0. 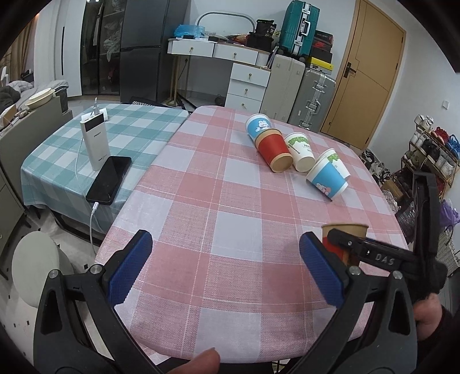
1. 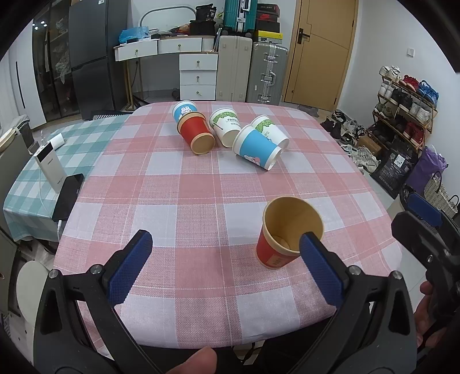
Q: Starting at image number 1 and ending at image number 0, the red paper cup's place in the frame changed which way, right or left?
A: right
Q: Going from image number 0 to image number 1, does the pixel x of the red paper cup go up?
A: no
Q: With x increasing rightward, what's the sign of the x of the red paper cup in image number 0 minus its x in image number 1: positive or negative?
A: positive
